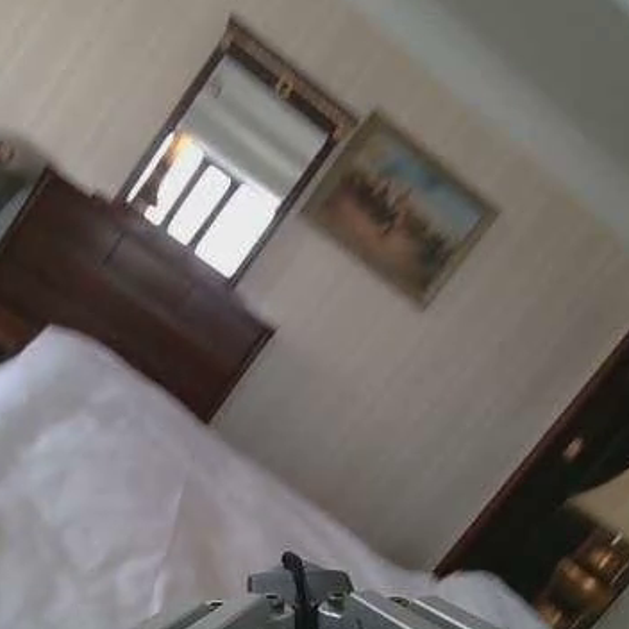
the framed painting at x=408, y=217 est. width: 0.79 m
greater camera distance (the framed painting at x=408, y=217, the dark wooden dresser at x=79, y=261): the framed painting
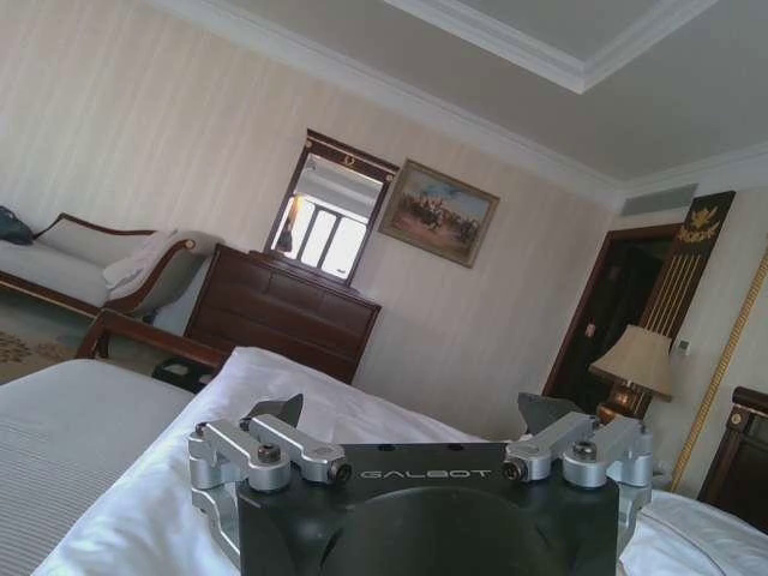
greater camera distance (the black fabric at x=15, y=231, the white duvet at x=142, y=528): the black fabric
